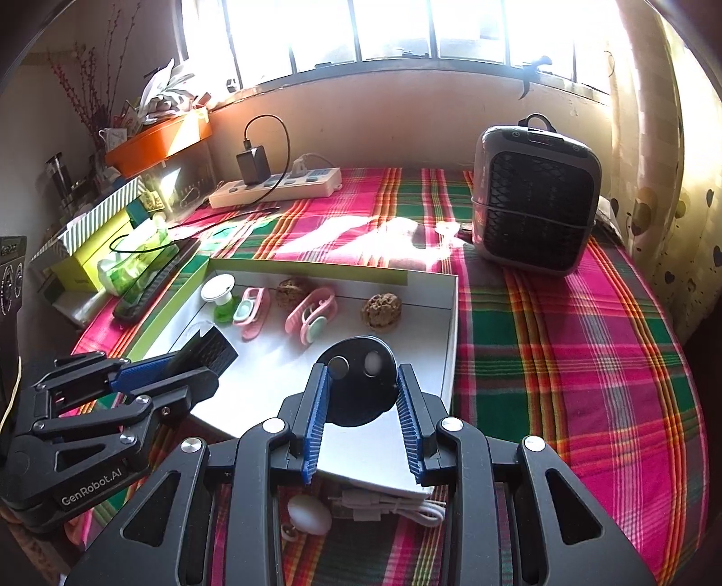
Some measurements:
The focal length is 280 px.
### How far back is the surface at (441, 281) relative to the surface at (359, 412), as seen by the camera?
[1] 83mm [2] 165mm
[1] 83mm

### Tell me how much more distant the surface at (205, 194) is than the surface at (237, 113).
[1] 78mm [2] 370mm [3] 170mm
[1] 78mm

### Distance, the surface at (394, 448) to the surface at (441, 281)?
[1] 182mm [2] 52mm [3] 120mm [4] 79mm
[3] 120mm

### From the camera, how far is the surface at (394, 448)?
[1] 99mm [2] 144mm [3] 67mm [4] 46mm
[2] 144mm

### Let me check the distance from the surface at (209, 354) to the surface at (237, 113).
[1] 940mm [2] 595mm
[2] 595mm

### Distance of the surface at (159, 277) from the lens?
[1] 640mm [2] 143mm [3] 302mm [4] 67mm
[3] 302mm

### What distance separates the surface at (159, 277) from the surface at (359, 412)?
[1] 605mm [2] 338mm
[2] 338mm

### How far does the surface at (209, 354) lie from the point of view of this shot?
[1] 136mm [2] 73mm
[1] 136mm

